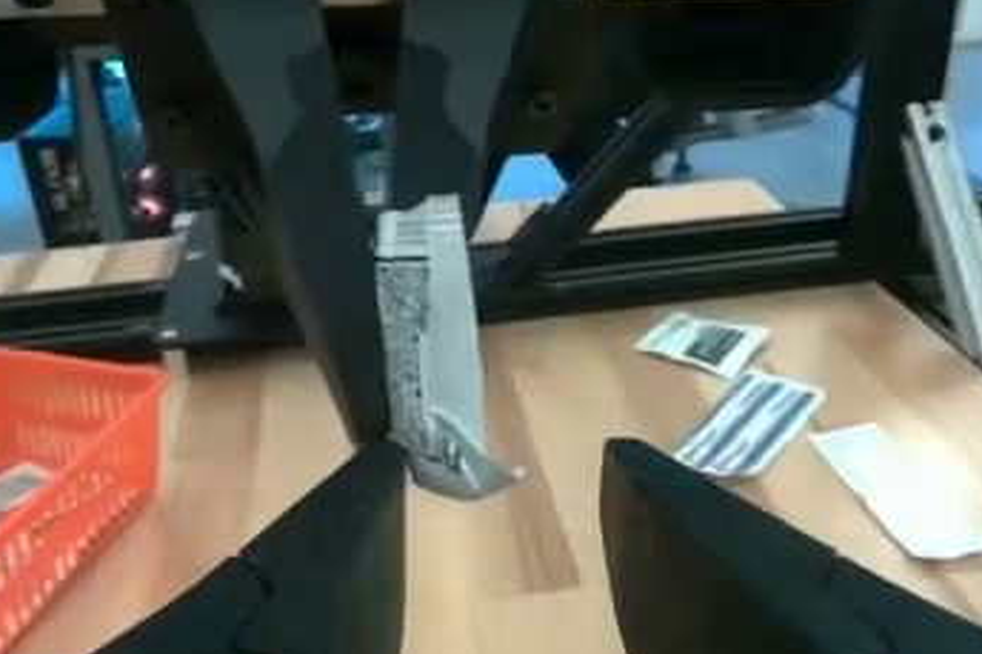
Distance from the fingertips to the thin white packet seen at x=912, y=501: 34.8 centimeters.
